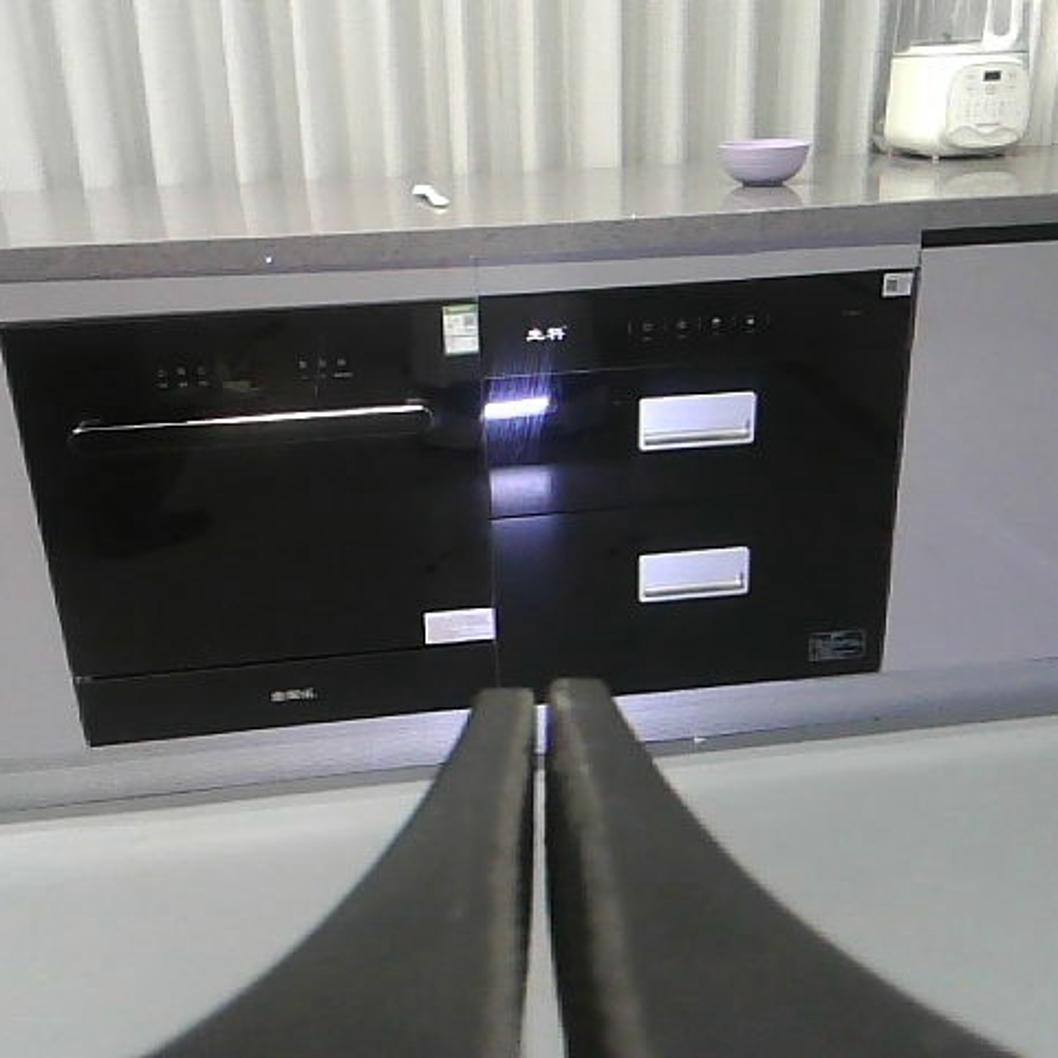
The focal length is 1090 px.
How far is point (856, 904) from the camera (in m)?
1.371
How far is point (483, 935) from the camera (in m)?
0.072
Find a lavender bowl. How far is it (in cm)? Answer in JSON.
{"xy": [768, 162], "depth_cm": 156.1}
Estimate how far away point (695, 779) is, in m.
1.620
